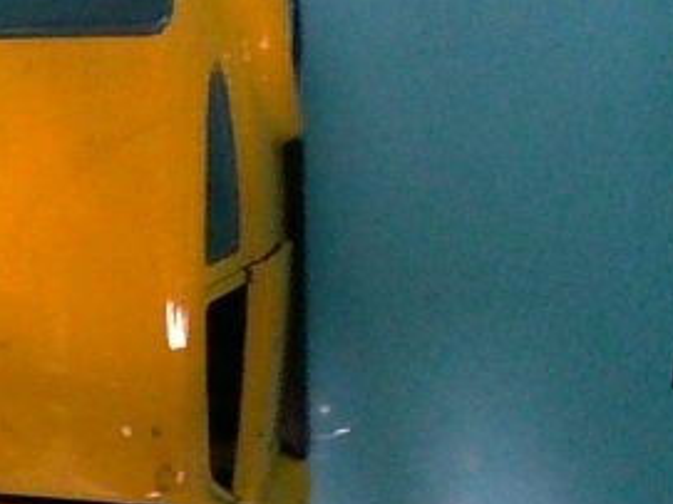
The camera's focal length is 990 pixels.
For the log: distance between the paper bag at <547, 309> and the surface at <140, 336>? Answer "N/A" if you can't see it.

N/A

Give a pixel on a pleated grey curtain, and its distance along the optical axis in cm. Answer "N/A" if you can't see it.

N/A

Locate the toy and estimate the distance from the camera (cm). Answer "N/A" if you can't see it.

<78, 264>, 8.1 centimeters

